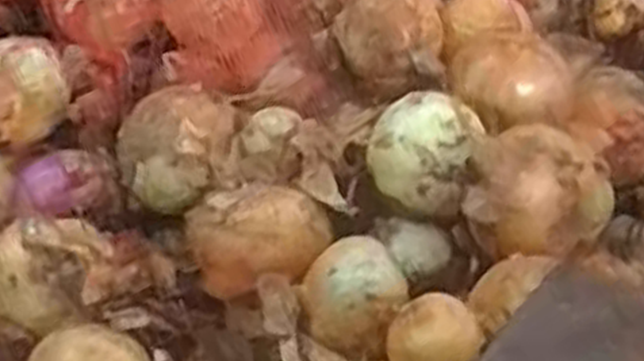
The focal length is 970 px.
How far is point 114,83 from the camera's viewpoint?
0.81 meters

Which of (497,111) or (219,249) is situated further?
(497,111)

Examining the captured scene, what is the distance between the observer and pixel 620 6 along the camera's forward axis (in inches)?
37.31

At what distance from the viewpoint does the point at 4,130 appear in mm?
768

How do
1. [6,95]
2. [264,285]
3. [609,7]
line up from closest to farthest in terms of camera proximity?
[264,285]
[6,95]
[609,7]

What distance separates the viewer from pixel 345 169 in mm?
746

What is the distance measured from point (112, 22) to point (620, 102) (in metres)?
0.42

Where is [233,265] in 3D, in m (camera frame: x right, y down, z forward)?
(-0.062, 0.060, 0.689)

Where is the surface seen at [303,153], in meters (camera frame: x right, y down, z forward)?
(-0.014, -0.021, 0.745)

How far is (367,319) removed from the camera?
642mm

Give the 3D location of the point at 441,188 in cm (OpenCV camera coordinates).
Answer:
(8.8, 0.6, 71.1)

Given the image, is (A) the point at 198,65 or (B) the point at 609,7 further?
(B) the point at 609,7

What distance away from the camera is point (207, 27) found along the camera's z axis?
31.05 inches

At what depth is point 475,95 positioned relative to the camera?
0.78 m

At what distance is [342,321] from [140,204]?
0.739ft

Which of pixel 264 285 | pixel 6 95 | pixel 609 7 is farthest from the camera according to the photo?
pixel 609 7

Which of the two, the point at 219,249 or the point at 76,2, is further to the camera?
the point at 76,2

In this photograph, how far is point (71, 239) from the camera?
2.291 feet

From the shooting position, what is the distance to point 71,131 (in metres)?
0.82

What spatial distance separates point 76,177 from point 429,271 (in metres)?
0.27

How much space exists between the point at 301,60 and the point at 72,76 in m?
0.19

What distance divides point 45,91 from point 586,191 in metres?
0.42

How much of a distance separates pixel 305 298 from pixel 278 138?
0.14 metres
